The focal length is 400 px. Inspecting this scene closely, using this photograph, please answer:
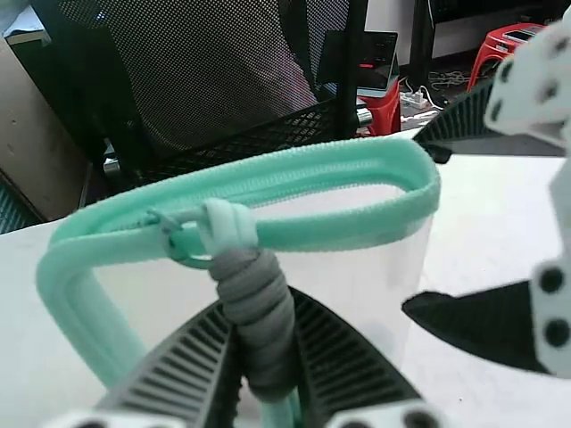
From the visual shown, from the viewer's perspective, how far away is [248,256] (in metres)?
0.102

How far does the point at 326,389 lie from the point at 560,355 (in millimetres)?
44

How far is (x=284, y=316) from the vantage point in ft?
0.337

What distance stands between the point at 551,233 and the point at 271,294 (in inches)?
13.34

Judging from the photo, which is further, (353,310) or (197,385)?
(353,310)

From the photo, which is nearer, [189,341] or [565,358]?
[565,358]

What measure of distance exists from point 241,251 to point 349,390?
1.61 inches

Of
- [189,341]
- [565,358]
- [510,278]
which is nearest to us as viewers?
[565,358]

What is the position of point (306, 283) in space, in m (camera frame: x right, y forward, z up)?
(0.025, 0.340, -0.062)

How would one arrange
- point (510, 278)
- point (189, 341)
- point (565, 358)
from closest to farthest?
point (565, 358) → point (189, 341) → point (510, 278)

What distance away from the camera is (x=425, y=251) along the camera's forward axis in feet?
1.140

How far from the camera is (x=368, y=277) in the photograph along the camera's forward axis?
338mm

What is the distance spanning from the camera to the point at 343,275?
0.342 meters

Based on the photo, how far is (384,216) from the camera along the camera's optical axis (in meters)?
0.114

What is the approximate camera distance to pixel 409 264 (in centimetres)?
34.2

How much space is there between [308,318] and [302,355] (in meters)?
0.012

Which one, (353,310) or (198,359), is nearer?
(198,359)

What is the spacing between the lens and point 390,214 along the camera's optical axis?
114 millimetres

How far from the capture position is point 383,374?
0.286ft

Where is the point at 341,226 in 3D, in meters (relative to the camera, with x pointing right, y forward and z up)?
(0.018, 0.112, -0.005)

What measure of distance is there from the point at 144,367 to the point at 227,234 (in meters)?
0.036

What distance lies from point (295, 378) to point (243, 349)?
1.5 centimetres

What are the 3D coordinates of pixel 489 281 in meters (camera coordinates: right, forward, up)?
(0.165, 0.316, -0.056)
